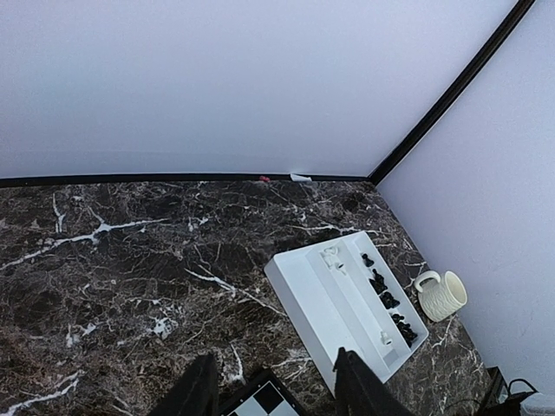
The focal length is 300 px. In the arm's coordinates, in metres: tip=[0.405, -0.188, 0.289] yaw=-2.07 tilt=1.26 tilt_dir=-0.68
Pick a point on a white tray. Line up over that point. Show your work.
White tray: at (311, 299)
Going straight down, the gripper lands at: (158, 415)
Error right in the picture: about 0.214 m
Error up in the picture: about 0.209 m
Picture right, in the arm's axes = (cos(yaw), sin(yaw)) = (cos(-2.07), sin(-2.07)) = (-0.479, -0.878)
Picture up, in the arm's axes = (-sin(yaw), cos(yaw)) = (0.878, -0.479)
Move = error right * picture right + error up * picture up = 0.214 * (-0.479, -0.878) + 0.209 * (0.878, -0.479) = (0.081, -0.288) m
New position = tip + move = (0.405, -0.188) + (0.081, -0.288) = (0.486, -0.476) m
Distance to move = sqrt(0.081^2 + (-0.288)^2) = 0.299 m
Already lined up (within 0.02 m)? 0.299 >= 0.02, so no
